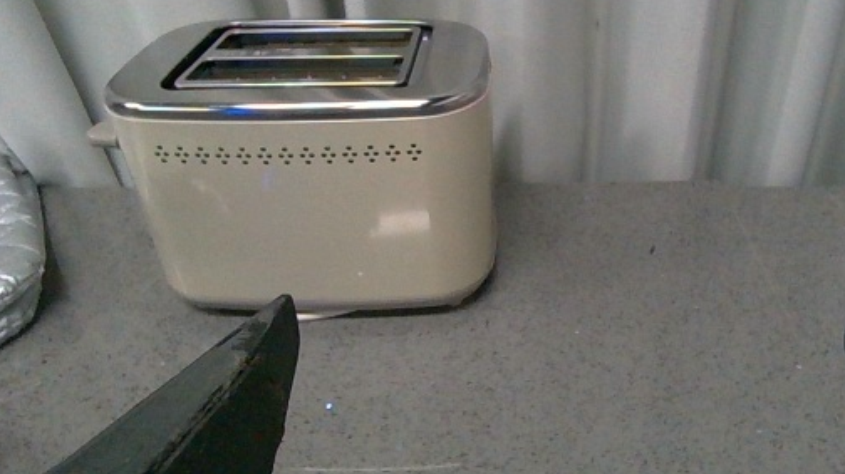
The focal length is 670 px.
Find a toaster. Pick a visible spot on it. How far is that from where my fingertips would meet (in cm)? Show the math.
Where the fingertips would meet: at (556, 313), depth ~ 10.0 cm
Toaster: at (311, 175), depth ~ 42.4 cm
Ahead = object depth - fingertip depth = 42.4 - 10.0 = 32.4 cm
Right of the fingertips ~ -13.0 cm
Down from the fingertips ~ -1.6 cm
Straight-line distance = sqrt(ahead**2 + right**2 + down**2) = sqrt(32.4**2 + (-13.0)**2 + (-1.6)**2) = 34.9 cm
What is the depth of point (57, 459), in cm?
40.1
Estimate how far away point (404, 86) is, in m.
0.424
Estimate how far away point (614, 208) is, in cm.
62.8
